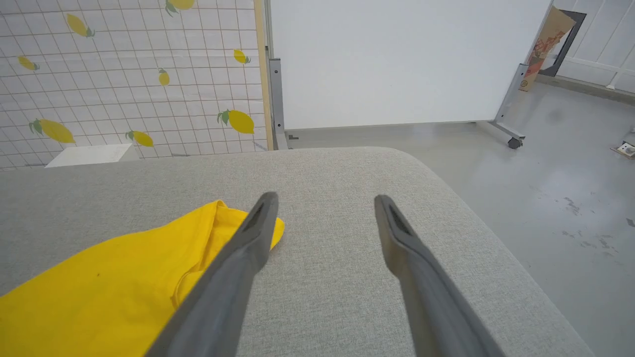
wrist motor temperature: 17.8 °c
How far away does the point at (99, 327) sit from the point where this was shot? Roughly is fine. -> 18 cm
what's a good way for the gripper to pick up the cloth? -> pinch a raised fold and lift gently
What depth would a depth sensor at the camera report for the white panel located at (397, 59)? Roughly is fine. -> 98 cm
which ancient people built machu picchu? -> the inca
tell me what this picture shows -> a two-fingered gripper is reaching over a grey table with a yellow cloth on it, with a lemon-patterned panel and a white board behind.
How far off is the lemon-print wall located at (123, 75) from whoever took this picture? Roughly is fine. -> 69 cm
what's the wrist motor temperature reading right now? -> the wrist motor is reading 17.8 °c.
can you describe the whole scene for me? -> a grey table with a rounded corner fills most of the view, with a bunched yellow cloth on the left and two dark gripper fingers in front. behind it are a white panel with a grid and lemon pattern and a plain white board on a wheeled stand. a shiny grey floor stretches off to the right.
